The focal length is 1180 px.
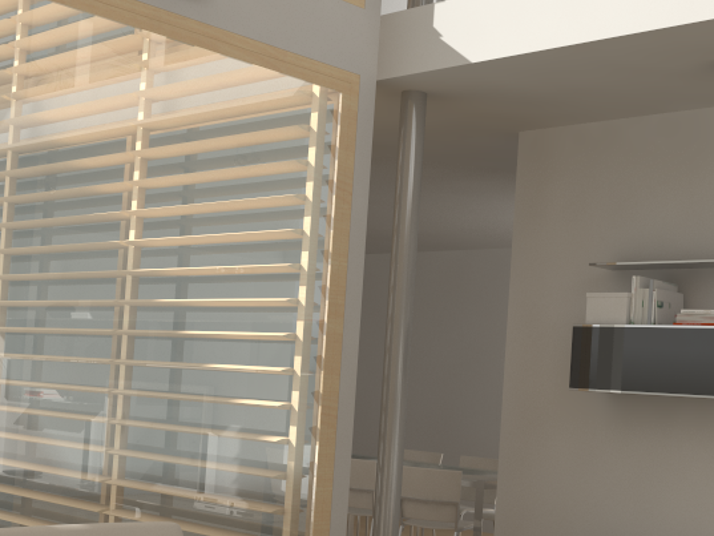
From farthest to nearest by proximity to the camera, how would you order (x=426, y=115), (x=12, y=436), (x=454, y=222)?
1. (x=454, y=222)
2. (x=426, y=115)
3. (x=12, y=436)

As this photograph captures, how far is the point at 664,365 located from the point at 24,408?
2.65 m

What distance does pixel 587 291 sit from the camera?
228 inches

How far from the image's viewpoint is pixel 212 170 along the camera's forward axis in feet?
15.8

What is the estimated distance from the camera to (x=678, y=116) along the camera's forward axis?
5535 mm

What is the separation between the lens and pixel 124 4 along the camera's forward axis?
15.0 feet

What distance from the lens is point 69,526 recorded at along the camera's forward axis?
3.50 meters

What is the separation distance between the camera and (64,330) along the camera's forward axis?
4366 mm

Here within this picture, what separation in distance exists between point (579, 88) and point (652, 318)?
108 cm

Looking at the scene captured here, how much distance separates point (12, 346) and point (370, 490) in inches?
161

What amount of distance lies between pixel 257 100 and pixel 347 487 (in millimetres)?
1736

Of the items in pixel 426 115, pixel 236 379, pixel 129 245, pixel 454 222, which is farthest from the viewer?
pixel 454 222

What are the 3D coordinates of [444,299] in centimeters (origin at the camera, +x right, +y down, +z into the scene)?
(87, 32, 1167)

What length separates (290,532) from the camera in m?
5.05

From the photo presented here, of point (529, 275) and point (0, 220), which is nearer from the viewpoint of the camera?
point (0, 220)

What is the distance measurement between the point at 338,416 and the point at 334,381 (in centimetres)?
16

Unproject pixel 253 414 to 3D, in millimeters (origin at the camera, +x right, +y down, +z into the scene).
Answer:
(-429, 609, 4932)

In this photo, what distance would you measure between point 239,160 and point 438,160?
97.4 inches

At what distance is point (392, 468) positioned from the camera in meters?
5.40

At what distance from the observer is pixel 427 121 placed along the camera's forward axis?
20.3 feet

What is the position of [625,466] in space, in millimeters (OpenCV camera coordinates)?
(1282, 944, 5504)

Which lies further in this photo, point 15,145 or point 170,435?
point 170,435

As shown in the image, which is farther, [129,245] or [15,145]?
[129,245]
